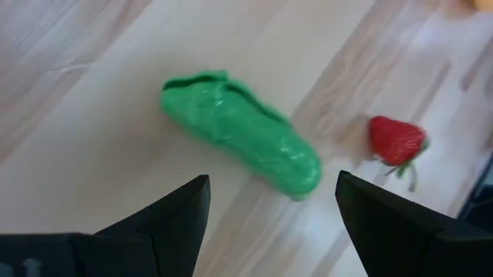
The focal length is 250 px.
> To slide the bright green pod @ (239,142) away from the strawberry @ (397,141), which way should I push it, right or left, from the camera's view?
left
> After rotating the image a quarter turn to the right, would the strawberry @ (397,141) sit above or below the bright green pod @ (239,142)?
below
